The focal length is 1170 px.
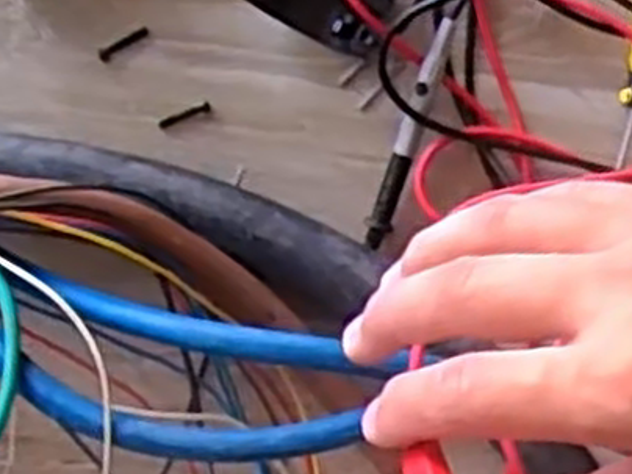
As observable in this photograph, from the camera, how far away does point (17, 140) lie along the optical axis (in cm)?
47.4

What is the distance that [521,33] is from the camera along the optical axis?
48.3cm

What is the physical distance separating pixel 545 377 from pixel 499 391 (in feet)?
0.037

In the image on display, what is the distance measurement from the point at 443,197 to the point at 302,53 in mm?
83

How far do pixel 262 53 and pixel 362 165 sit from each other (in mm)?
61

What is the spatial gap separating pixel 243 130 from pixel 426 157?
0.078m

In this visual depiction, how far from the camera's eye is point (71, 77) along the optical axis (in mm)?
498

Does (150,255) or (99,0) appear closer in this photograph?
(150,255)

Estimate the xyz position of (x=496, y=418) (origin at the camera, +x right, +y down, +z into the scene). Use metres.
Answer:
(0.042, 0.042, 0.267)

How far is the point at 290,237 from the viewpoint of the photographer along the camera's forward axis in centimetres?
46.2

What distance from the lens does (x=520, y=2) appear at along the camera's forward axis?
481 millimetres

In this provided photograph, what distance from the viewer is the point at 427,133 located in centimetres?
47.7

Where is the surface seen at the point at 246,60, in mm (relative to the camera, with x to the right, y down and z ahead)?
(-28, -72, 492)

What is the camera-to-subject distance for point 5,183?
0.434 m

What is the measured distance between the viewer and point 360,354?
1.057 feet

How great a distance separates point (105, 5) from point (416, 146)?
0.457 feet

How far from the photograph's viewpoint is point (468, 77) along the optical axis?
0.485 meters

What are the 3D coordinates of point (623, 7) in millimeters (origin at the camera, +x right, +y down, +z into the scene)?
(123, -92, 465)

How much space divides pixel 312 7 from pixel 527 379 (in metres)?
0.257
